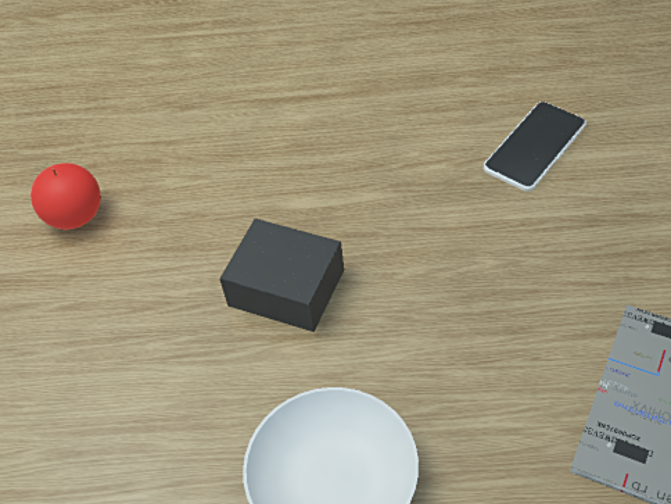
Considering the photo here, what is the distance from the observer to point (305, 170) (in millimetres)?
1104

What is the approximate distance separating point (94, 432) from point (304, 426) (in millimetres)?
217

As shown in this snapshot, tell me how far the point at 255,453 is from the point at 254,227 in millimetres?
263

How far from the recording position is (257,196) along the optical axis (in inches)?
42.62

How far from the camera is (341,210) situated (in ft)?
3.473

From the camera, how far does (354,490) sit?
2.738 ft

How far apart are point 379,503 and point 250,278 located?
273 millimetres

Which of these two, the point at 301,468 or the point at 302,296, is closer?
the point at 301,468

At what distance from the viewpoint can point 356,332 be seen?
0.949 metres

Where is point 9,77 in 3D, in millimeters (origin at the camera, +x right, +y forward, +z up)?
(-466, 1260, 249)

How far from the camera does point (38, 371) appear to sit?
950mm

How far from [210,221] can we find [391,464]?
388mm

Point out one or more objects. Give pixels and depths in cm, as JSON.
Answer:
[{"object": "book", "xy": [670, 415], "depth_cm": 84.8}, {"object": "box", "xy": [283, 274], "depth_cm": 93.8}, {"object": "phone", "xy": [534, 146], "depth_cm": 108.8}, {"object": "bowl", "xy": [330, 469], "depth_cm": 84.9}]

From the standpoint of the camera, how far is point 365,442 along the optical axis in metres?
0.862

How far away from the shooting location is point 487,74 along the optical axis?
3.900 feet

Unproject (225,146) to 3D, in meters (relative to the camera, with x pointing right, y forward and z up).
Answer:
(-0.143, 1.141, 0.137)
